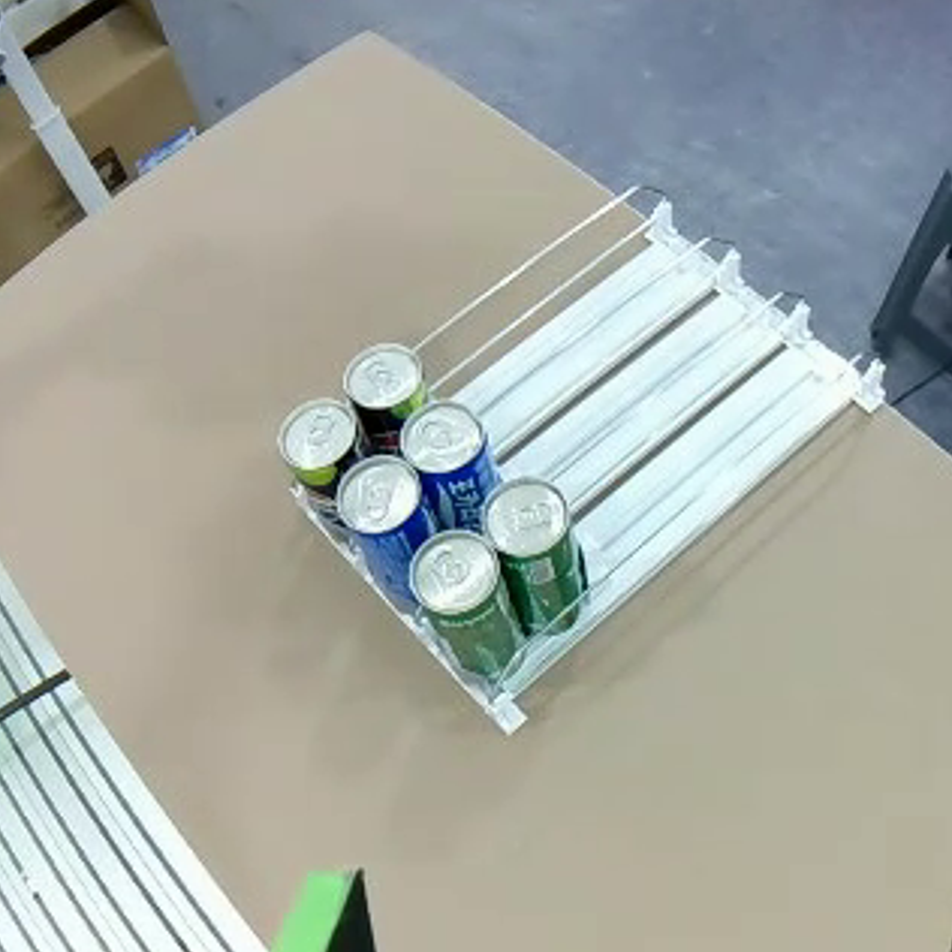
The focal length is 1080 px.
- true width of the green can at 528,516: 2 inches
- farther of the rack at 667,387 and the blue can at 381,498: the rack
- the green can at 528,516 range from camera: 24 inches
